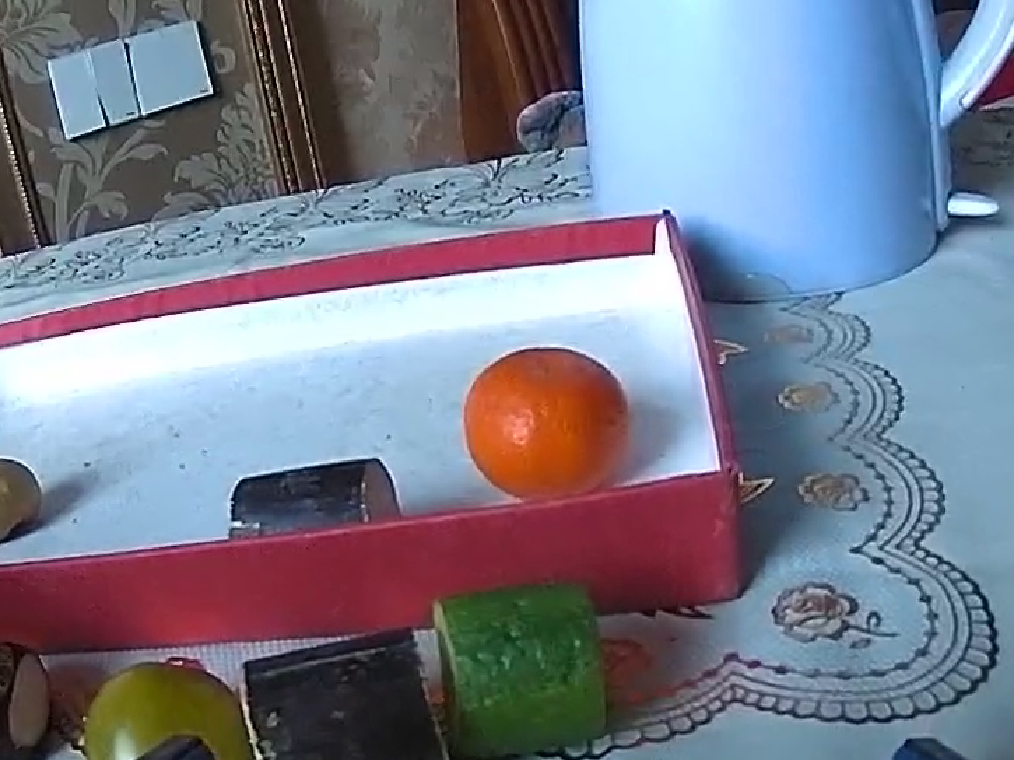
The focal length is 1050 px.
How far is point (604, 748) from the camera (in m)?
0.197
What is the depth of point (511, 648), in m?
0.185
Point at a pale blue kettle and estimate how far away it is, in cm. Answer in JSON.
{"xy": [754, 14], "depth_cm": 35.1}
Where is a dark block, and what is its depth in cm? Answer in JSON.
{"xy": [348, 749], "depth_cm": 17.5}
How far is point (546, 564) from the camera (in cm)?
22.3
